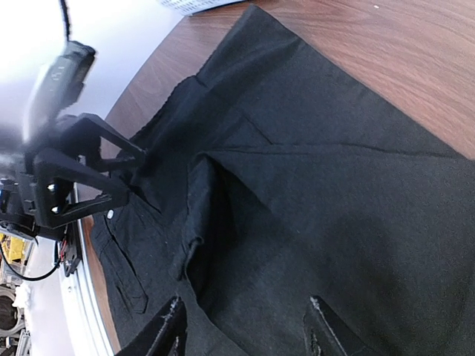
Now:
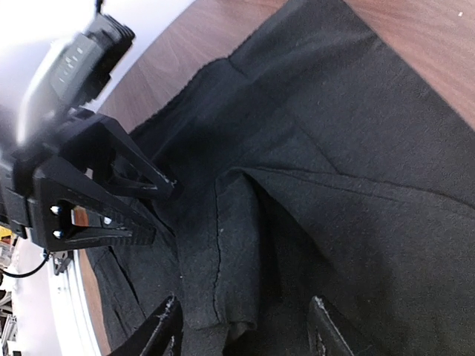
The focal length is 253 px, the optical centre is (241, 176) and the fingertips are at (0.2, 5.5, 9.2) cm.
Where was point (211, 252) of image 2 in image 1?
[183, 211]
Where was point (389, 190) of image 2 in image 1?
[306, 148]
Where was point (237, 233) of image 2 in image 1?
[199, 194]
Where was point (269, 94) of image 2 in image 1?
[223, 98]
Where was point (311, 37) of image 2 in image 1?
[251, 50]
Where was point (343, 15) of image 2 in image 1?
[274, 29]
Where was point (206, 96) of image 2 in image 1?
[180, 106]
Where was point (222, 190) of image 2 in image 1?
[191, 170]
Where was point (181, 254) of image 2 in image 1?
[165, 224]
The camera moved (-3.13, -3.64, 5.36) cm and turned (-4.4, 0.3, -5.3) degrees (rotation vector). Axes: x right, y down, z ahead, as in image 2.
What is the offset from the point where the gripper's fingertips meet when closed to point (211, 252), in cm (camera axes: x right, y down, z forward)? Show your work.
In image 1: (183, 211)
Lens distortion: small
With the camera's turn undone = (183, 211) rotated by (4.4, -0.3, 5.3) degrees = (180, 186)
Shift in y = 186 - 252 = -66 px
Pixels from centre = 186 - 176 = 10 px
Depth = (focal length * move down - pixels from centre * move ahead) / shift = (253 * (-3.64) - 10 * 5.36) / (-66) = (-920.92 - 53.6) / (-66) = -974.52 / (-66) = 14.8 cm
Right of the camera ~ -1.8 cm
Down from the camera ~ 4.6 cm
Offset = (right, down, depth) - fingertips = (-1.8, 4.6, 14.8) - (0.2, 5.5, 9.2) = (-2.0, -0.9, 5.6) cm
Between the fingers? no
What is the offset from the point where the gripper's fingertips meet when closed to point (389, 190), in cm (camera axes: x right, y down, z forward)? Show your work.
In image 1: (306, 148)
Lens distortion: too large to triangulate
Estimated depth ~ 12.1 cm
Right of the camera ~ 8.1 cm
Down from the camera ~ 0.7 cm
Offset = (right, down, depth) - fingertips = (8.1, 0.7, 12.1) - (0.2, 5.5, 9.2) = (7.9, -4.8, 2.9) cm
Between the fingers? no
